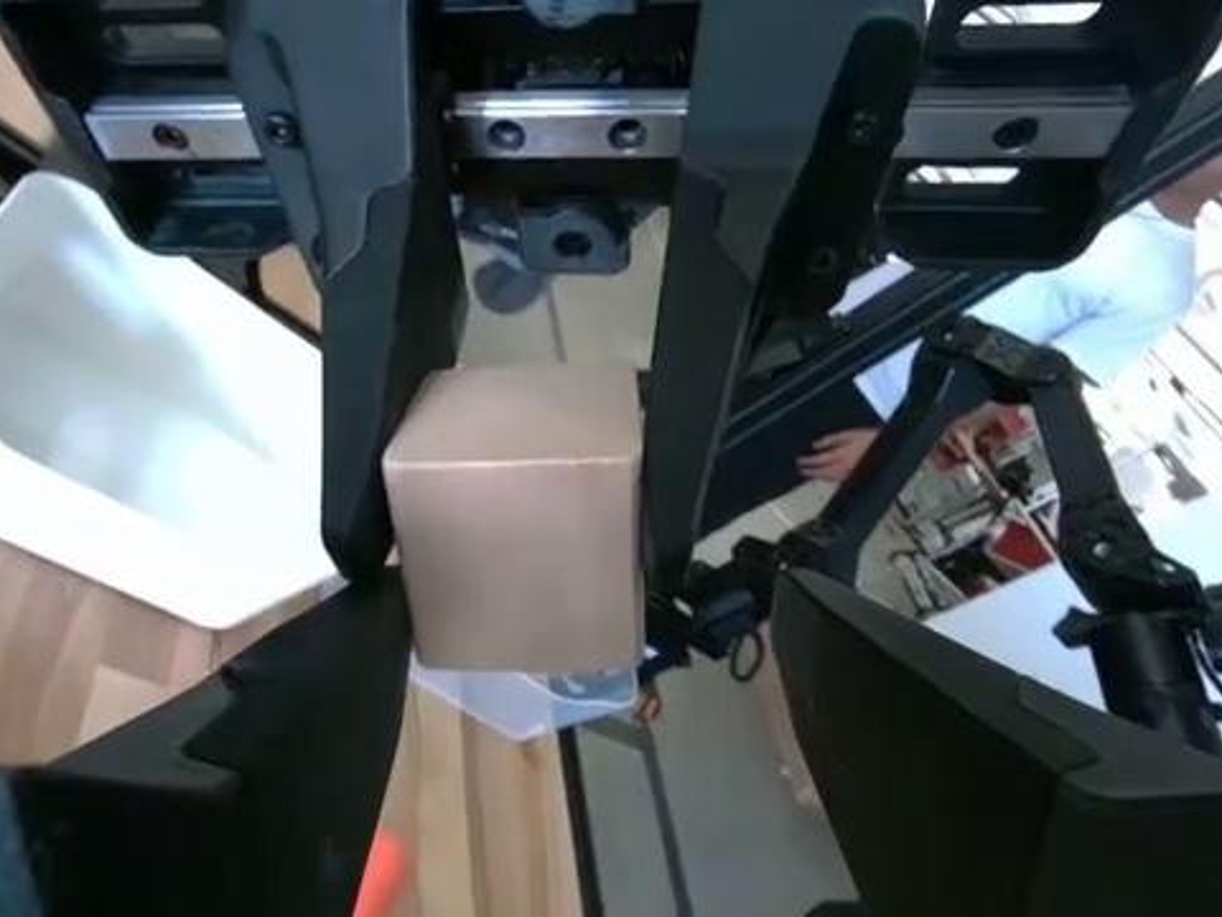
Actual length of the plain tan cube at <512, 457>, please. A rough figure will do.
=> 4 centimeters
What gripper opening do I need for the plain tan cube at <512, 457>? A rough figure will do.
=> 3 centimeters
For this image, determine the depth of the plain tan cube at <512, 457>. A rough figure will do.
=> 10 centimeters
